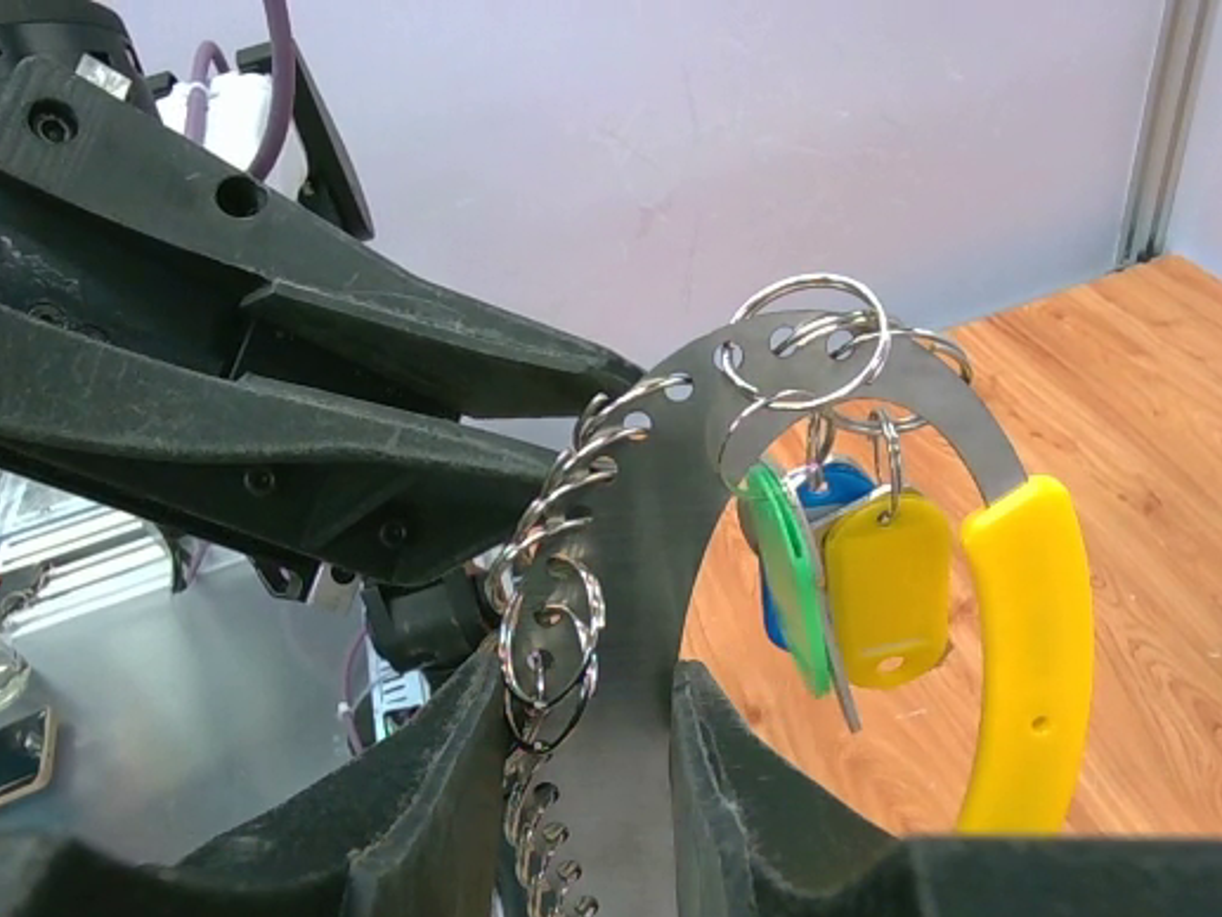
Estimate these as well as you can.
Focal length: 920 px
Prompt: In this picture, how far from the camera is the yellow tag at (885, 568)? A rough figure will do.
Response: 14 cm.

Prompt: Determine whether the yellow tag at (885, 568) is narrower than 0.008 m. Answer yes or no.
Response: No.

